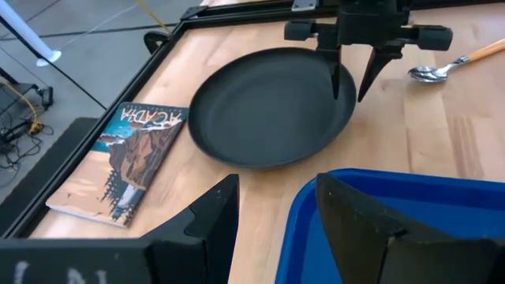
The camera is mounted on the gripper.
To be level with the spoon, the gripper must still advance 0.280 meters.
The gripper's vertical error to the orange handle, expressed in its own frame, is 0.050 meters up.
With the gripper as reference, the orange handle sits to the right.
Aligning the TCP with the spoon requires a shift to the right.
The vertical component of the spoon's offset from the gripper axis, in the wrist image, is 0.026 meters up.
